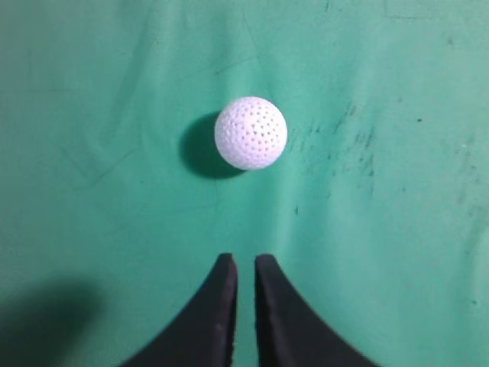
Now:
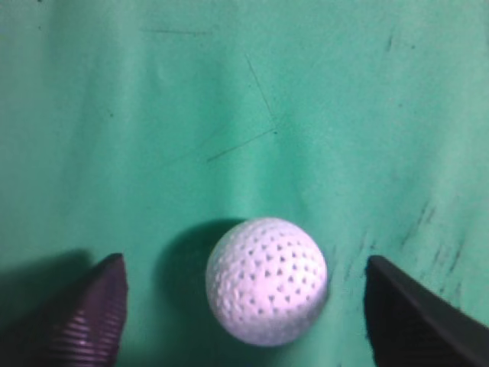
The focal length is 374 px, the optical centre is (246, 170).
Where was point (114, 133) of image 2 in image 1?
[159, 53]
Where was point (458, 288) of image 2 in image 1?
[371, 158]
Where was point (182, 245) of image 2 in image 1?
[198, 125]
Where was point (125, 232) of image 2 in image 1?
[163, 115]
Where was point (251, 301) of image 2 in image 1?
[242, 128]
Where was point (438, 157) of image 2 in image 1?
[357, 75]
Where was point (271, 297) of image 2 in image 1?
[253, 126]
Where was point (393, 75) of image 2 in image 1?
[329, 25]
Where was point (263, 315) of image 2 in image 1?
[248, 136]
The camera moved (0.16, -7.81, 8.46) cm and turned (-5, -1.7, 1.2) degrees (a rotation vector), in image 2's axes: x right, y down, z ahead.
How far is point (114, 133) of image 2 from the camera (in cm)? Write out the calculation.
Same point in image 1: (159, 53)
Lens distortion: small
Corrected for the turn = (159, 53) rotated by (5, 1.7, -1.2) degrees = (165, 19)
Disparity in y = 19 - 133 = -114 px
Pixels from centre = 19 - 170 = -151 px
Depth = (focal length × move down - pixels from centre × move ahead) / disparity = (374 × (-7.81) - (-151) × 8.46) / (-114) = (-2920.94 - (-1277.46)) / (-114) = -1643.48 / (-114) = 14.4 cm
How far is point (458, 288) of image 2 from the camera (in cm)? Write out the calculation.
Same point in image 1: (371, 158)
Lens distortion: small
Corrected for the turn = (371, 158) rotated by (5, 1.7, -1.2) degrees = (384, 122)
Disparity in y = 122 - 288 = -166 px
Pixels from centre = 122 - 170 = -48 px
Depth = (focal length × move down - pixels from centre × move ahead) / disparity = (374 × (-7.81) - (-48) × 8.46) / (-166) = (-2920.94 - (-406.08)) / (-166) = -2514.86 / (-166) = 15.1 cm
